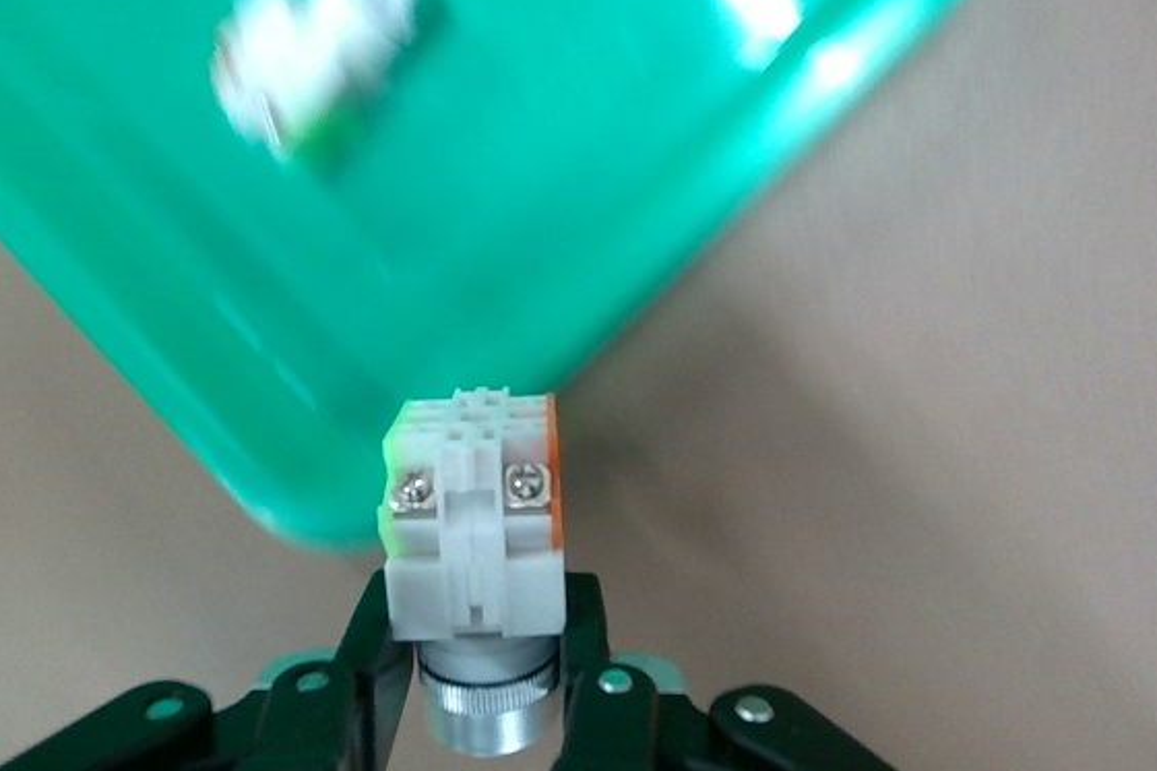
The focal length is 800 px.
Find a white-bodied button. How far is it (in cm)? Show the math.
Location: (470, 526)
Endpoints: (463, 392), (482, 755)
Size in pixels = sqrt((482 - 463)**2 + (755 - 392)**2) = 363 px
Real size ~ 6.2 cm
Depth = focal length * real size / size in pixels = 800 * 6.2 / 363 = 13.7 cm
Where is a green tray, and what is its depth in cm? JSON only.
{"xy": [732, 182], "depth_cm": 19.2}
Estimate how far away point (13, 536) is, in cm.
31.1
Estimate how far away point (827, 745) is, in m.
0.10
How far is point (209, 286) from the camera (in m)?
0.27
